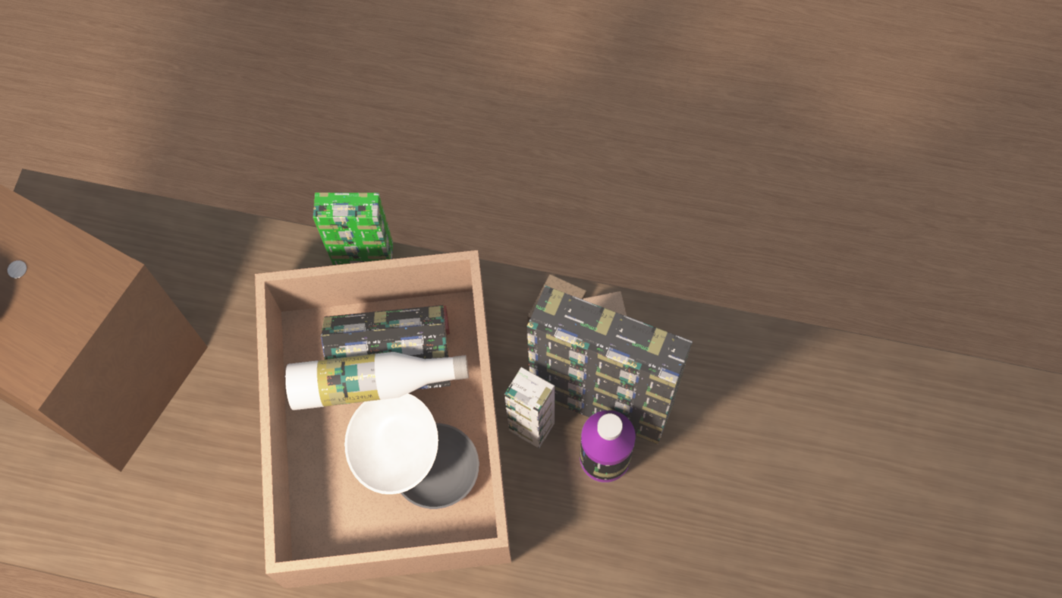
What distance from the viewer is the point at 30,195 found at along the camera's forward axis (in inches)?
75.63

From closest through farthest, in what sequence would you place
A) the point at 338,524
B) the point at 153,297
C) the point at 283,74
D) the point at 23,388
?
the point at 23,388 → the point at 153,297 → the point at 338,524 → the point at 283,74

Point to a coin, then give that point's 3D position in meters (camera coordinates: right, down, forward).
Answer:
(17, 269), at (-0.611, -0.035, 1.545)

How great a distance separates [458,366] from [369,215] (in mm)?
234

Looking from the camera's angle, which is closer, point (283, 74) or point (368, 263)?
point (368, 263)

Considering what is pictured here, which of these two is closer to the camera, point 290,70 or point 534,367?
point 534,367

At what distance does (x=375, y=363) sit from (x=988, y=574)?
33.31 inches

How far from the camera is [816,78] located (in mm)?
2844

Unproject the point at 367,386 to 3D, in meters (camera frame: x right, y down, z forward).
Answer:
(-0.209, 0.112, 1.661)

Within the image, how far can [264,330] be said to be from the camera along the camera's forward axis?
1712mm

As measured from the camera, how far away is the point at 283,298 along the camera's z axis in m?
1.800

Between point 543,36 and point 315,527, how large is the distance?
1495 mm

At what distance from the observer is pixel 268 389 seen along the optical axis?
1.682 m

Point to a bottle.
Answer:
(366, 378)

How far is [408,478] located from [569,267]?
1.058 metres

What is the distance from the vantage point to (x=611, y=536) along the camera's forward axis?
1.728 metres

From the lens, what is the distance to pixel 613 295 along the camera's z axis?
1.809 metres

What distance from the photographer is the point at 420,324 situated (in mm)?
1703

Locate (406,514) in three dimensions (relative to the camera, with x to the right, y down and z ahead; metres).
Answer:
(-0.166, 0.289, 1.739)
